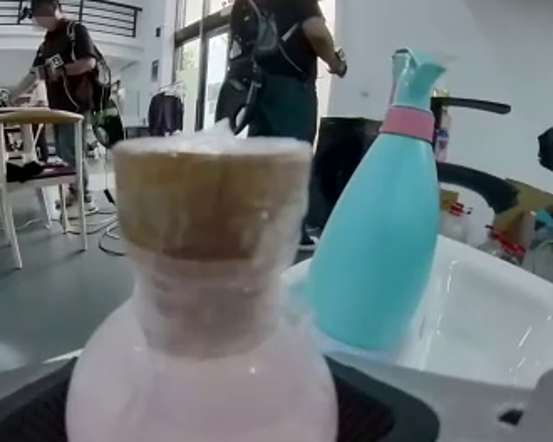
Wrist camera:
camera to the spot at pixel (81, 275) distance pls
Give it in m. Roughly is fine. 0.8 meters
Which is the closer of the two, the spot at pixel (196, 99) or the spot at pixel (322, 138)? The spot at pixel (322, 138)
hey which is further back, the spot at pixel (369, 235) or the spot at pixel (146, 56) The spot at pixel (146, 56)
